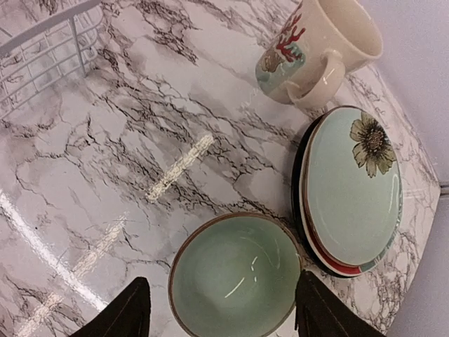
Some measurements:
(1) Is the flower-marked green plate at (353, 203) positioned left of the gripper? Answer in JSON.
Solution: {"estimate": false}
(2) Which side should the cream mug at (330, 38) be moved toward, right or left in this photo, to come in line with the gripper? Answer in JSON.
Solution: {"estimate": "left"}
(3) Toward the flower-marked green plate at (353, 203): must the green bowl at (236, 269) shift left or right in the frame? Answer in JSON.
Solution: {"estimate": "right"}
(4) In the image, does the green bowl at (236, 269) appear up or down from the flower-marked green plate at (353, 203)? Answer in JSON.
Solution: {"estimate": "down"}
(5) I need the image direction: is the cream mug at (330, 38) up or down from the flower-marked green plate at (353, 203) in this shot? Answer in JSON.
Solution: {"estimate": "up"}
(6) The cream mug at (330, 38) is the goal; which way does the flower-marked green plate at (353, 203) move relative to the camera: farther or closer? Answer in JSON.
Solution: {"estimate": "closer"}
